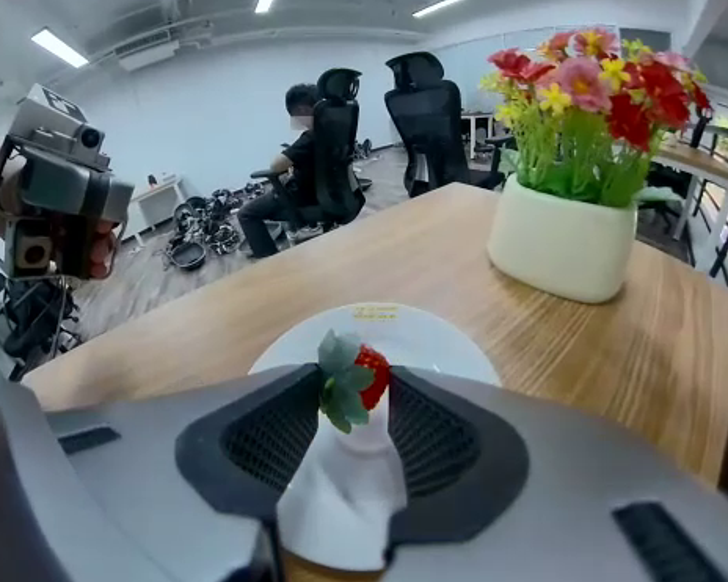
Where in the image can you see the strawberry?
(367, 377)

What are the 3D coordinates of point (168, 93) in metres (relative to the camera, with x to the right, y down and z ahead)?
(-3.273, -3.142, 2.376)

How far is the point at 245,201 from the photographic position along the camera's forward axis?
3.340 meters

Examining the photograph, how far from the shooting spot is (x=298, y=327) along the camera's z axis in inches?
6.91

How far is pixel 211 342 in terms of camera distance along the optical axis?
0.191 m

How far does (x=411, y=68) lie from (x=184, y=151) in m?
4.208

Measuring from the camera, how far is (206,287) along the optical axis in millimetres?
265

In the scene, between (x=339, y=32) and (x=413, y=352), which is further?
(x=339, y=32)

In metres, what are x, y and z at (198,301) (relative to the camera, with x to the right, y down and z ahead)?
(-0.190, 0.018, 0.243)

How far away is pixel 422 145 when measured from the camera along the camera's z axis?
3.685 feet

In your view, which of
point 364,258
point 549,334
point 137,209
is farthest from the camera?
point 137,209

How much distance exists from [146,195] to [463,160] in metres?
4.151

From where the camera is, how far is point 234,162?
3.553m

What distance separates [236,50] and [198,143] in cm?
180.7

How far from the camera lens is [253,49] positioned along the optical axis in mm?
2616

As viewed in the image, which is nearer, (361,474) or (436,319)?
(361,474)

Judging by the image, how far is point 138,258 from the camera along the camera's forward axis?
7.992ft

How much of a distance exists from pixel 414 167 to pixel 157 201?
452.9 centimetres
